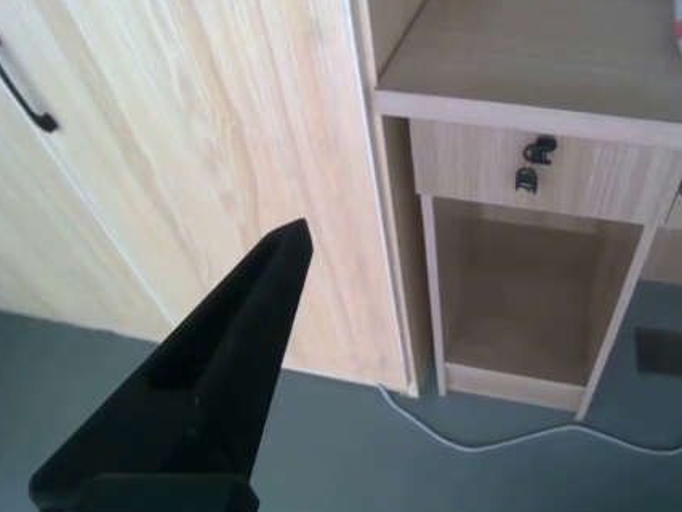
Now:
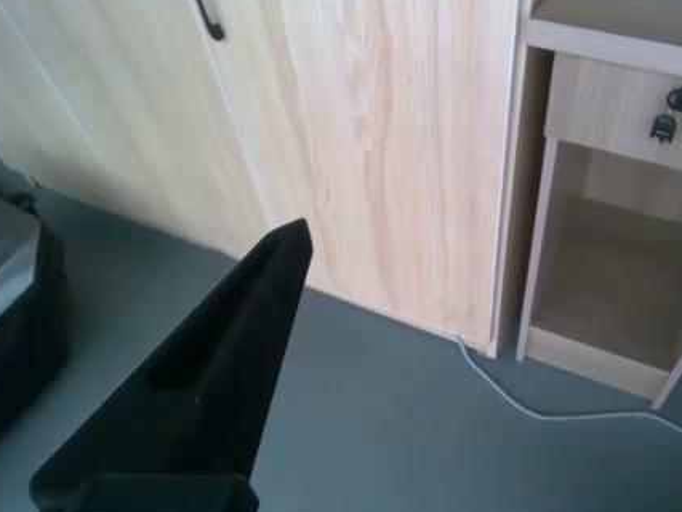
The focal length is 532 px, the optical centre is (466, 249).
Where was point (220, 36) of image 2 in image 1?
[51, 126]
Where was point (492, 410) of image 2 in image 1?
[421, 452]
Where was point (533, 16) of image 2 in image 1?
[379, 87]
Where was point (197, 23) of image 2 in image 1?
[22, 115]
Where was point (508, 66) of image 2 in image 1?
[365, 134]
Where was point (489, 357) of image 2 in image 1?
[411, 397]
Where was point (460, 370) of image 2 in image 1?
[384, 416]
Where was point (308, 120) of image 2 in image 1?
[171, 201]
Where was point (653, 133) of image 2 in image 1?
[518, 185]
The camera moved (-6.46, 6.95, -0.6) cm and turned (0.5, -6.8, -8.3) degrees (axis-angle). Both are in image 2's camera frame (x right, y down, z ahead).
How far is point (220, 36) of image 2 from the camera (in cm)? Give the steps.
In image 1: (51, 126)
Lens distortion: small
Corrected for the turn = (51, 126) rotated by (-0.5, 6.8, 8.3) degrees = (164, 90)
Disparity in x = 164 − 220 = -56 px
Pixels from centre = 164 − 466 = -302 px
Depth = (focal length × move right − pixels from centre × move ahead) ÷ disparity = (532 × (-6.46) − (-302) × (-0.6)) ÷ (-56) = (-3436.72 − 181.2) ÷ (-56) = -3617.92 ÷ (-56) = 64.6 cm
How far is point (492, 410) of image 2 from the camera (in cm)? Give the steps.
In image 1: (421, 452)
Lens distortion: small
Corrected for the turn = (421, 452) rotated by (-0.5, 6.8, 8.3) degrees = (455, 452)
Disparity in y = 452 − 410 = 42 px
Pixels from centre = 452 − 249 = 203 px
Depth = (focal length × move down − pixels from centre × move ahead) ÷ disparity = (532 × 6.95 − 203 × (-0.6)) ÷ 42 = (3697.4 − (-121.8)) ÷ 42 = 3819.2 ÷ 42 = 90.9 cm
